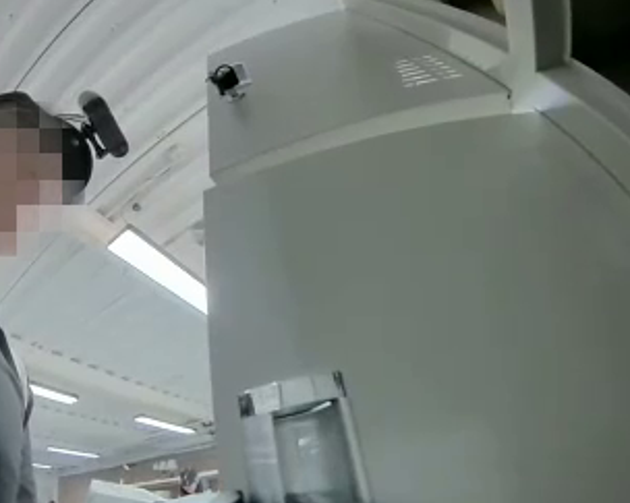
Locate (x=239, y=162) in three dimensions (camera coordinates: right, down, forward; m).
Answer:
(-0.057, -0.070, 0.245)

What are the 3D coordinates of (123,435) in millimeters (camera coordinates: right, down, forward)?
(-3080, 2804, 3826)

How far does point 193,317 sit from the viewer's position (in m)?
2.725

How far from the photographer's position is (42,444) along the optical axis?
3163 mm

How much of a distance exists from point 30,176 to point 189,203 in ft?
5.932

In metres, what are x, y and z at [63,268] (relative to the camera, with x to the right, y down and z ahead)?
(-1.864, 0.014, 1.953)

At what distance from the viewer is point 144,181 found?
177.3cm

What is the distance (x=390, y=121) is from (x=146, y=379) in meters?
4.052

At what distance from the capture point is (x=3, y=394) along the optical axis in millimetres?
226

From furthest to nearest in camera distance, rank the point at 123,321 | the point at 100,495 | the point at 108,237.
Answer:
1. the point at 123,321
2. the point at 108,237
3. the point at 100,495

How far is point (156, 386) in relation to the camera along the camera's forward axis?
3449 millimetres

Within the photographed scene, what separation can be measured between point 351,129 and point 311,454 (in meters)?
0.219

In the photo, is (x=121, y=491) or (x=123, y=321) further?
(x=123, y=321)

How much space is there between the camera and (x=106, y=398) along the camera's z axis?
3.324 metres

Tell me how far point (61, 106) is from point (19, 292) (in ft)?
5.414

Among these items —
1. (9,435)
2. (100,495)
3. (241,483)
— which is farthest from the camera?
(9,435)

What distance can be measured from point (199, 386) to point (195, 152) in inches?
124.05

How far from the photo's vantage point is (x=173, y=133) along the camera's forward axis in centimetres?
165.3

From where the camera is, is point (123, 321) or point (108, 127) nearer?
point (108, 127)

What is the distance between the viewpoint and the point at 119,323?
2.513 metres

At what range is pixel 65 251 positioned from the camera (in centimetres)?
188.7

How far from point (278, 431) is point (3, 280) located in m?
2.966

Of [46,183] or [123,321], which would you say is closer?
[46,183]
